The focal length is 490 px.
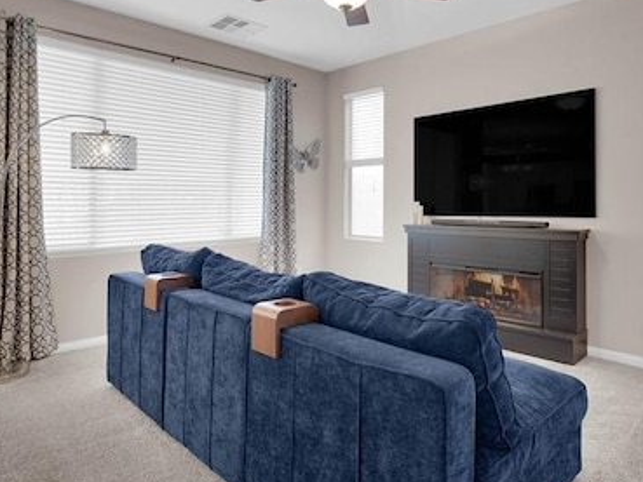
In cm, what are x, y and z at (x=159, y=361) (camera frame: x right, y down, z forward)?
(-80, 60, 268)

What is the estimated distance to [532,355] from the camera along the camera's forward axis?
3.76m

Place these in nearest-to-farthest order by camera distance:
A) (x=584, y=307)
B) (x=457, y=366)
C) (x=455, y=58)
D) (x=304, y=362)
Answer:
(x=457, y=366)
(x=304, y=362)
(x=584, y=307)
(x=455, y=58)

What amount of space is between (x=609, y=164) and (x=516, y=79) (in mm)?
1096

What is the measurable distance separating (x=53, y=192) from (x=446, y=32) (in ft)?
11.8

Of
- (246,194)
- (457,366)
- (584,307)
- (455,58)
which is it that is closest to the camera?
(457,366)

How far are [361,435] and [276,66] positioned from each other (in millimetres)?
4624

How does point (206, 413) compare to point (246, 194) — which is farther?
point (246, 194)

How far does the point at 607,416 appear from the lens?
2.66 meters

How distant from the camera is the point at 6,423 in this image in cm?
290

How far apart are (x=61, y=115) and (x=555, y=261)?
4.05 meters

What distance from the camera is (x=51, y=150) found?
4061 mm

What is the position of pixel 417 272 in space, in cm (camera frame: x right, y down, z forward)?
(93, 28, 458)

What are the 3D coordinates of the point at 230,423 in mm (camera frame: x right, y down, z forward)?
(-346, 724, 2084)

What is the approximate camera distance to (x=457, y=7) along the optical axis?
3.74 m

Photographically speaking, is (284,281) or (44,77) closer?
(284,281)

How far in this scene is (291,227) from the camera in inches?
211

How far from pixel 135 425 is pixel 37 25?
3.05 meters

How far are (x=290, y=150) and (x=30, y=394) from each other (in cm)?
311

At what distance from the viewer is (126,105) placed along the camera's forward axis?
4.40 meters

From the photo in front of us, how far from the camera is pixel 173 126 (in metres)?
4.70

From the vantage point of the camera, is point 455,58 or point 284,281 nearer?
point 284,281

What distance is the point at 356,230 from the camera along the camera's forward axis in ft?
18.6
